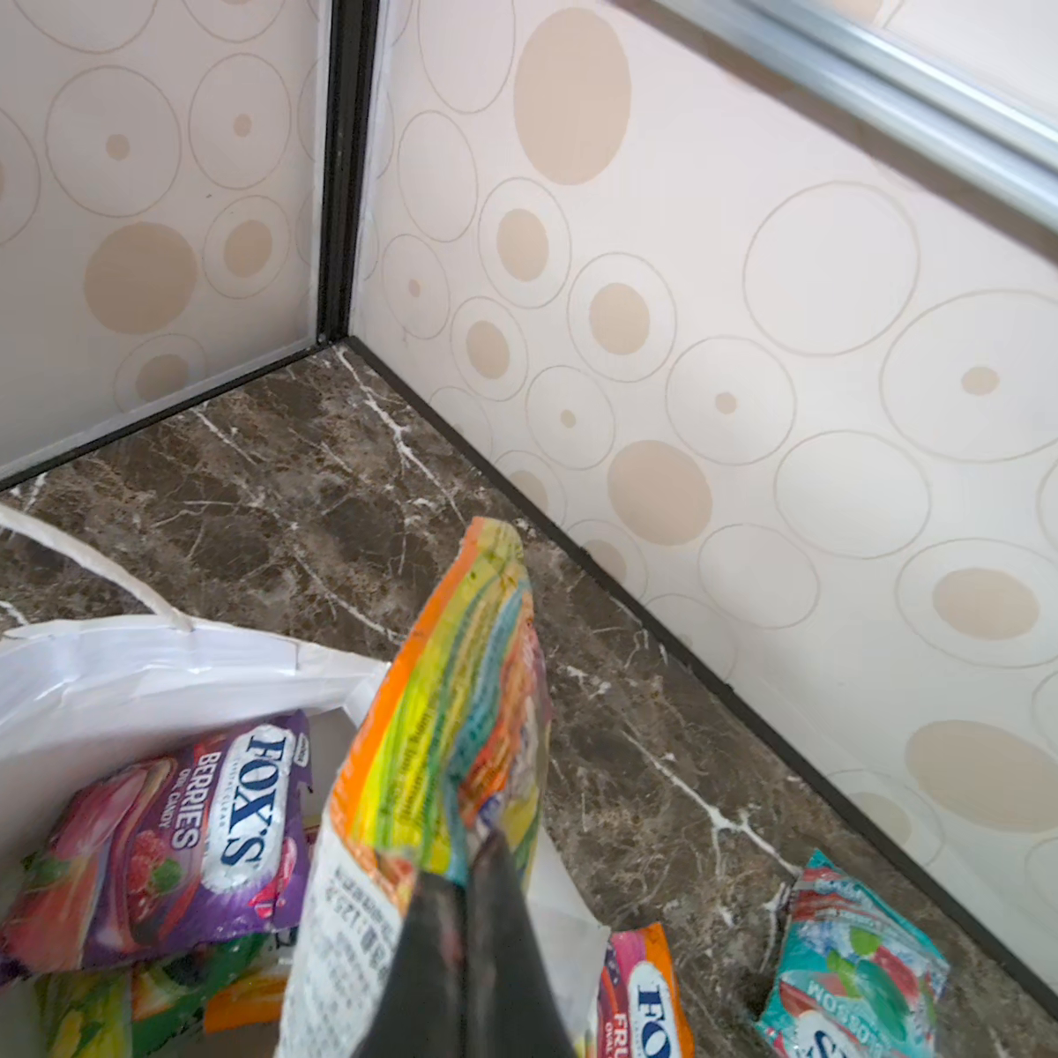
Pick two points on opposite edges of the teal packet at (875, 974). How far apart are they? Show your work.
Actual size ≈ 12.7 cm
Edges: (783, 949), (940, 992)
Apparent size = √((940 − 783)² + (992 − 949)²) = 163 px
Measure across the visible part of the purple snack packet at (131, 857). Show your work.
Actual size ≈ 8.2 cm
Edges: (106, 778), (162, 955)
Apparent size = √((162 − 106)² + (955 − 778)²) = 186 px
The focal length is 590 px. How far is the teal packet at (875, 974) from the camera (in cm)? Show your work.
Distance = focal length × actual size ÷ apparent size = 590 × 12.7 ÷ 163 = 46.0 cm
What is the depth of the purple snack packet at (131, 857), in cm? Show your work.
Distance = focal length × actual size ÷ apparent size = 590 × 8.2 ÷ 186 = 26.0 cm
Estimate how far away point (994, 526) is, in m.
0.397
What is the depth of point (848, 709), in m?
0.534
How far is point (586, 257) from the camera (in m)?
0.501
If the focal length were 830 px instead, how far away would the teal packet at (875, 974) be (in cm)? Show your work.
Distance = focal length × actual size ÷ apparent size = 830 × 12.7 ÷ 163 = 64.7 cm
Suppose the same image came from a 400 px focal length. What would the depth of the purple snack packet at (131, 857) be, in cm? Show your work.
Distance = focal length × actual size ÷ apparent size = 400 × 8.2 ÷ 186 = 17.6 cm
